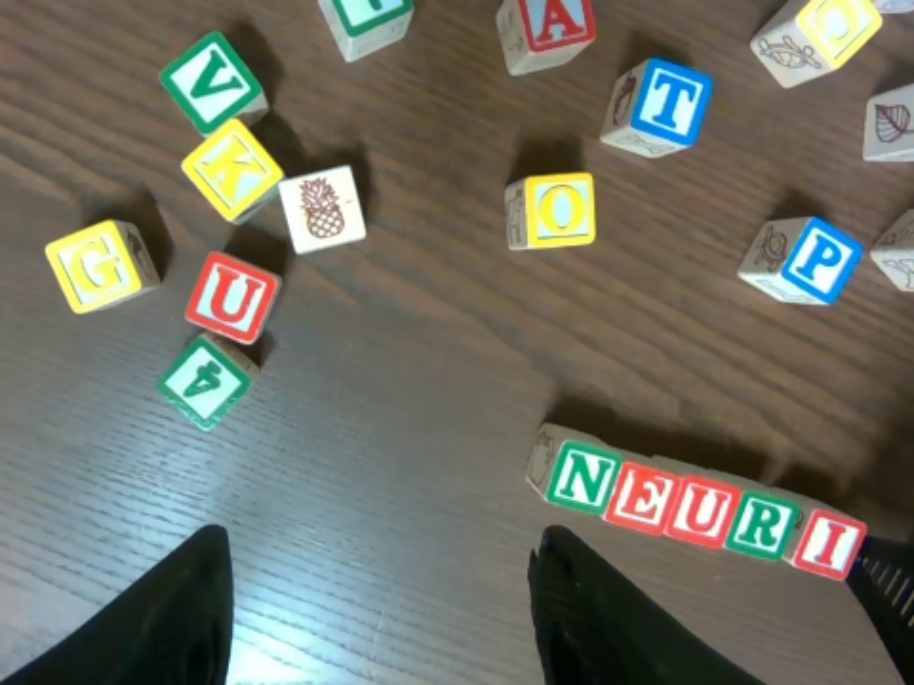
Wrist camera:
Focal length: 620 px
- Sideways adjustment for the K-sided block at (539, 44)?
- right 7 centimetres
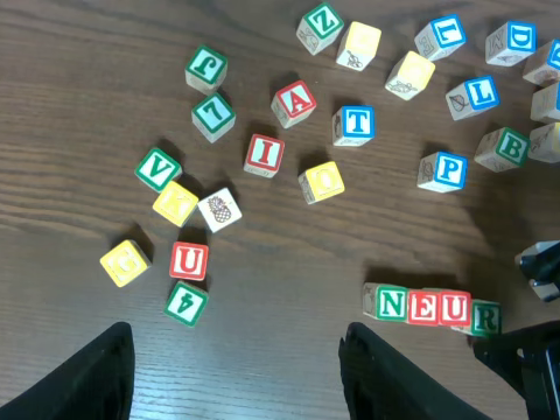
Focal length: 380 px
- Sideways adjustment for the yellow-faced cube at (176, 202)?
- left 5 centimetres
